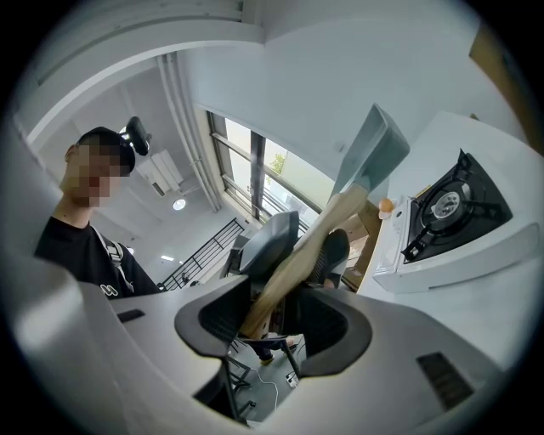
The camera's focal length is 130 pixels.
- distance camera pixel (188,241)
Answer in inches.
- roughly 203.0 in
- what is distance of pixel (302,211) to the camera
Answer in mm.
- roughly 2695 mm
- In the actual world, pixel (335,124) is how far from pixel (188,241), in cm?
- roughly 640.9 cm
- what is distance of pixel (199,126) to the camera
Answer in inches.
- roughly 107.0 in
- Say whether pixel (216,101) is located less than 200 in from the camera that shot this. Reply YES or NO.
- YES
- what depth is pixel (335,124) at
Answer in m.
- roughly 0.965 m
